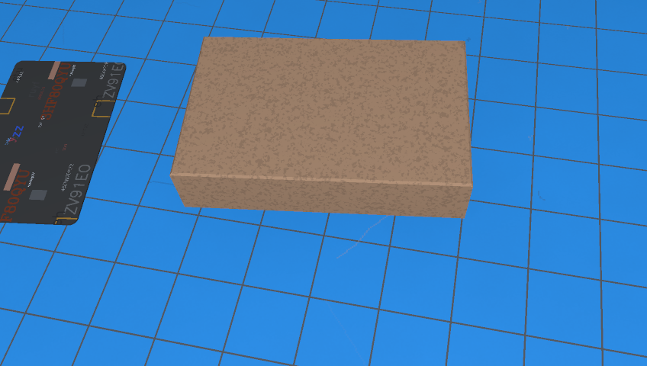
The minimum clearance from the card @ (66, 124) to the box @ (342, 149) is 1.7 in.
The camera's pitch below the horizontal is 58 degrees.
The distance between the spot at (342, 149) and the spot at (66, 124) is 5.1 in.
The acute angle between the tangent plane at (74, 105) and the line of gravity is 90 degrees.
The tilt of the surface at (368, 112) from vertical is 90 degrees.
